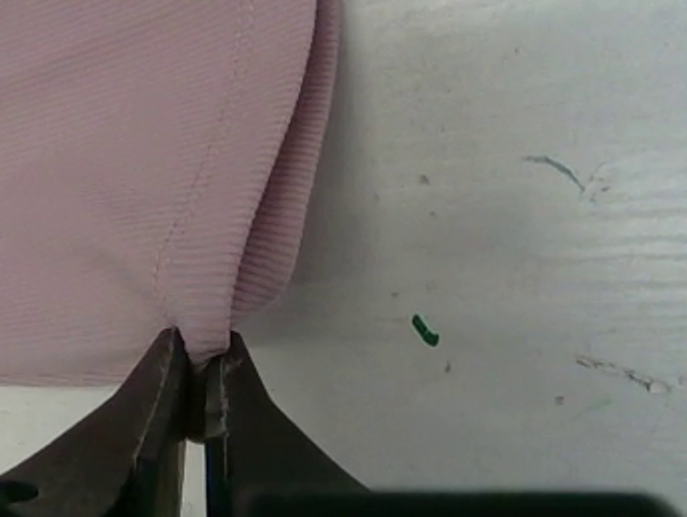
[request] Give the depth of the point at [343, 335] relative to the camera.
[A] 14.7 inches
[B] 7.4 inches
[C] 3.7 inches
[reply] B
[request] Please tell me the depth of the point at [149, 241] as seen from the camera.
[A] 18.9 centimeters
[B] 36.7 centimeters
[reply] A
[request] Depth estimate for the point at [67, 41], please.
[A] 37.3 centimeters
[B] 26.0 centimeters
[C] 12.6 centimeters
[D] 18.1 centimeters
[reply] D
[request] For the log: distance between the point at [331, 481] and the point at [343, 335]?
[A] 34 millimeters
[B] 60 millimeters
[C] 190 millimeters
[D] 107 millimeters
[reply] D
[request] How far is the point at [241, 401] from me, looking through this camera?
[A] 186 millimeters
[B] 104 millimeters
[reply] B
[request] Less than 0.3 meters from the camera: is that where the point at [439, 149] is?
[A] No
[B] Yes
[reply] B
